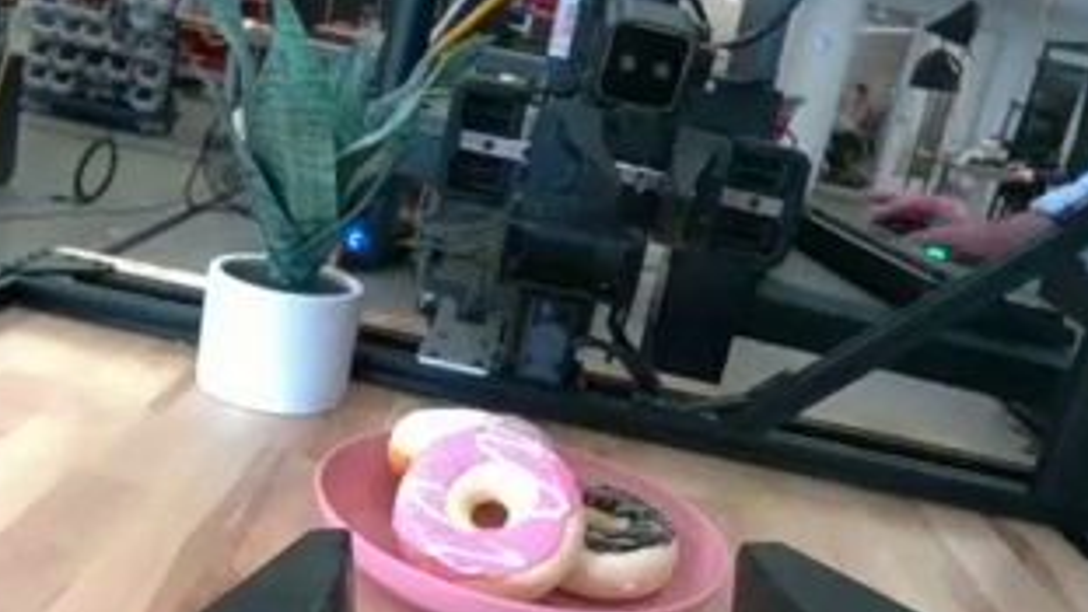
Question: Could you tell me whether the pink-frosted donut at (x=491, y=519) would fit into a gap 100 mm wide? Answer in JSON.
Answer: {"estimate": true}

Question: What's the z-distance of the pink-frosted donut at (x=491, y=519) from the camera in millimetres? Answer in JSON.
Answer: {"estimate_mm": 471}

